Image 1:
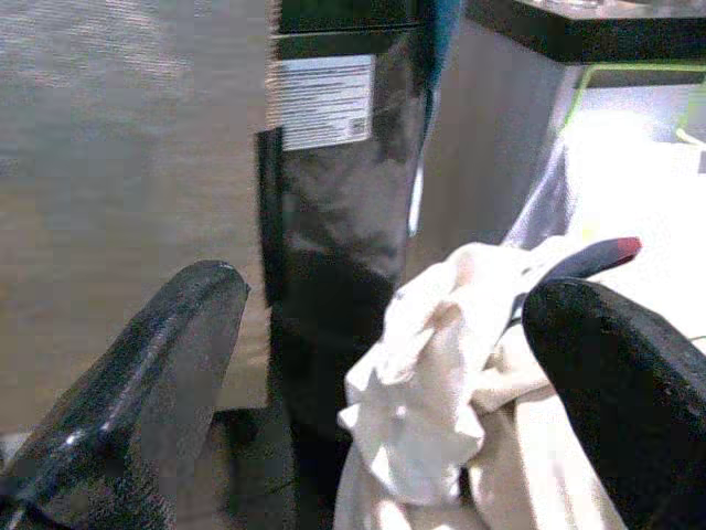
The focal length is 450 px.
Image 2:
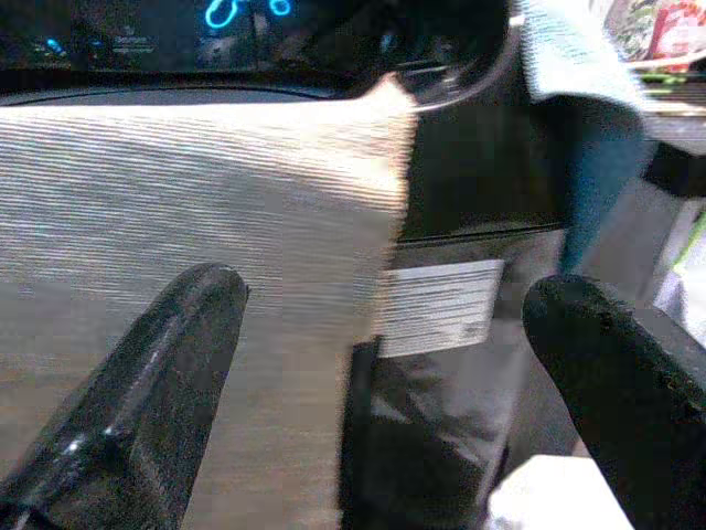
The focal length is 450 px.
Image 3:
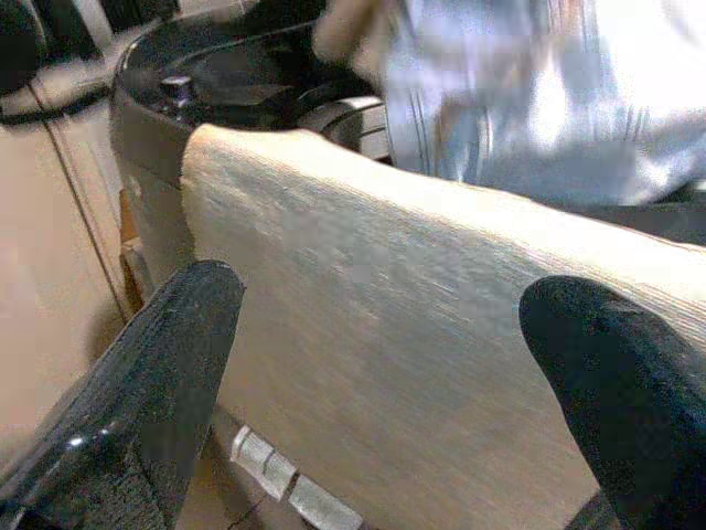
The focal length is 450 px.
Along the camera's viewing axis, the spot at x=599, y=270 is 19 cm out.
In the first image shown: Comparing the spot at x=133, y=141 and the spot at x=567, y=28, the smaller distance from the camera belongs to the spot at x=133, y=141.
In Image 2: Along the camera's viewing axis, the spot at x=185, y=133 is 15 cm out.
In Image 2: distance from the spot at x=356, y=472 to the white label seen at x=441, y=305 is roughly 11 cm
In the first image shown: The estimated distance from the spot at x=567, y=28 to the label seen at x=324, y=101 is 33 cm.
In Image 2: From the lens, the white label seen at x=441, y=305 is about 19 cm away.
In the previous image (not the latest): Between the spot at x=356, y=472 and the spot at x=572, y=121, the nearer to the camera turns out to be the spot at x=572, y=121.
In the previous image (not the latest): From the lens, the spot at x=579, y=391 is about 8 cm away.
